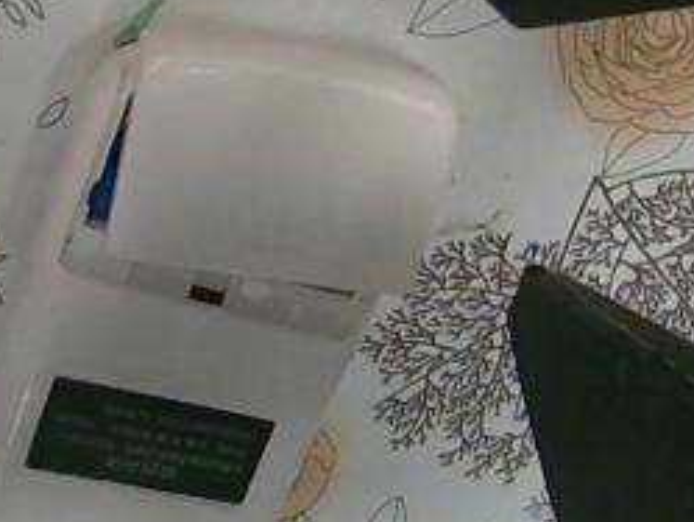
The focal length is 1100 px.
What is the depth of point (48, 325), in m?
0.163
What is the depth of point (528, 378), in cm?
14.6
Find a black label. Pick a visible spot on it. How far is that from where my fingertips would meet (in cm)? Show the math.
Where the fingertips would meet: pixel (196, 293), depth ~ 14.9 cm
Black label: pixel (101, 431), depth ~ 17.1 cm
Forward = object depth - fingertip depth = 17.1 - 14.9 = 2.2 cm
Right of the fingertips ~ -1.5 cm
Down from the fingertips ~ 2.4 cm
Distance = sqrt(forward**2 + right**2 + down**2) = sqrt(2.2**2 + (-1.5)**2 + 2.4**2) = 3.6 cm
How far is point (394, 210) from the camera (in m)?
0.164
